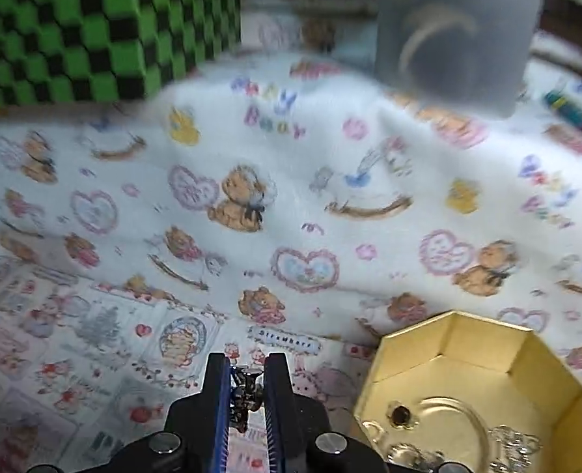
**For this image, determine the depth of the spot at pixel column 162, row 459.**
6.8 centimeters

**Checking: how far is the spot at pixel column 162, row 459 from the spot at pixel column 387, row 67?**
18.1 centimeters

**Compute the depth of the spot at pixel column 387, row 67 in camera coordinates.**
17.7 centimeters

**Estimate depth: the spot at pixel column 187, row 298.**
25.0 centimeters

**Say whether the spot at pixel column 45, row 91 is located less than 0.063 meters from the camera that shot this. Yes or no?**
No

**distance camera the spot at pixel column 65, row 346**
21.0 centimeters

